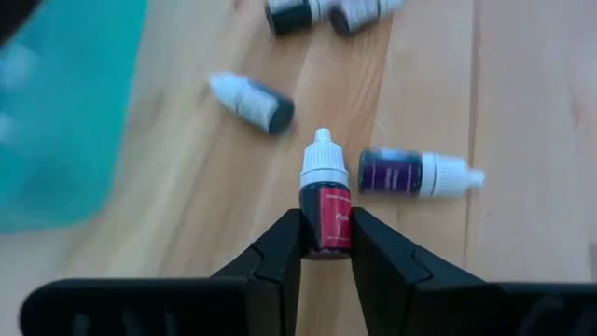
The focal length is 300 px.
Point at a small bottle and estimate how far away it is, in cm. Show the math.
Position in the image: (324, 174)
Opposite edges: (299, 194), (350, 194)
Size in pixels = 350 - 299 = 51 px
Actual size ≈ 1.7 cm
Depth = focal length * actual size / size in pixels = 300 * 1.7 / 51 = 10.0 cm
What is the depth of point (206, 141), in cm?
15.5
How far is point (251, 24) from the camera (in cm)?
19.0
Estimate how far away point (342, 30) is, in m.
0.168
